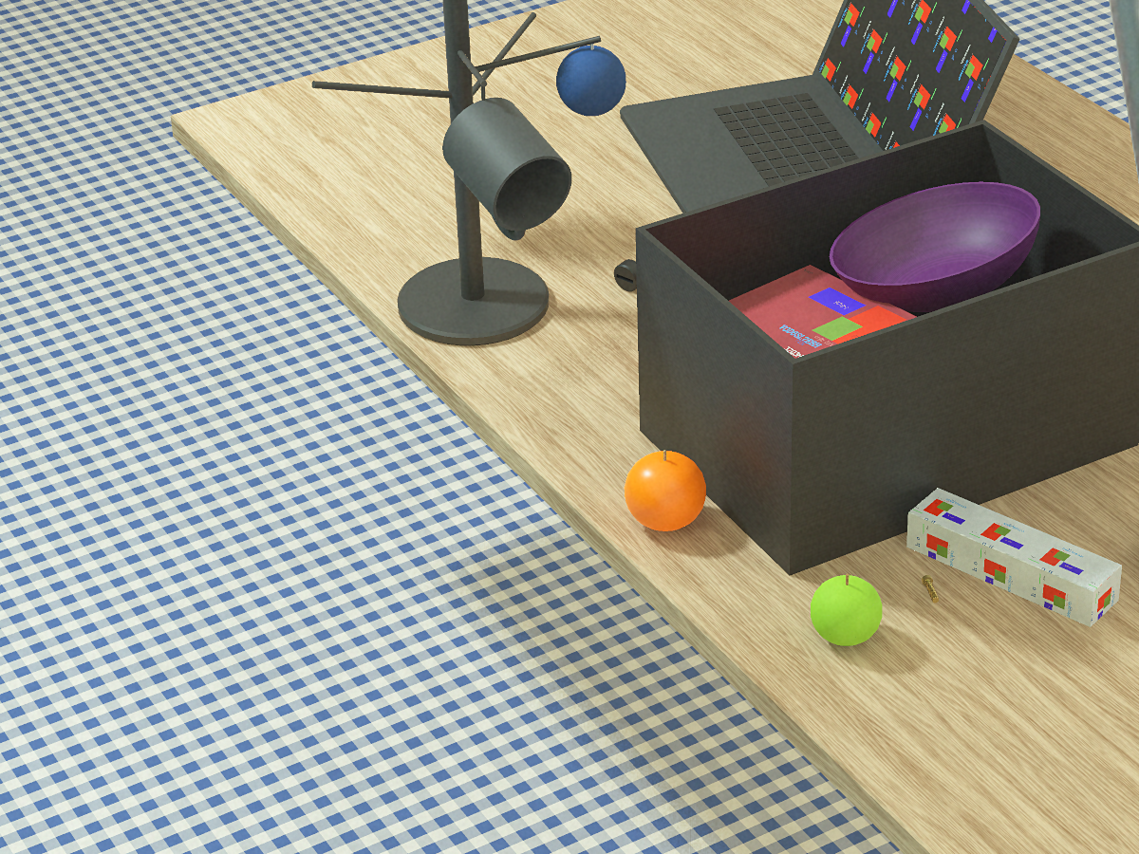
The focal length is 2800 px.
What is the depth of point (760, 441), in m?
2.402
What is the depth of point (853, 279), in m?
2.477
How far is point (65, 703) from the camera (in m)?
3.557
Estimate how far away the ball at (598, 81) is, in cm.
263.8
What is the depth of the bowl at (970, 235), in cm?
258.6
